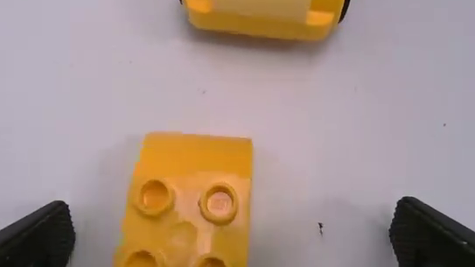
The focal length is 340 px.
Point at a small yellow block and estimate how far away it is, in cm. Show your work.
Location: (185, 219)
Edge pixels: (124, 216), (249, 223)
Size in the image = sqrt((249 - 124)^2 + (223 - 216)^2) = 125 px
Actual size: about 3.0 cm
Distance = focal length * actual size / size in the image = 340 * 3.0 / 125 = 8.2 cm
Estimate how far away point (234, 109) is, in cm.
12.0
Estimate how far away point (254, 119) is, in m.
0.12
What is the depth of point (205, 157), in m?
0.09
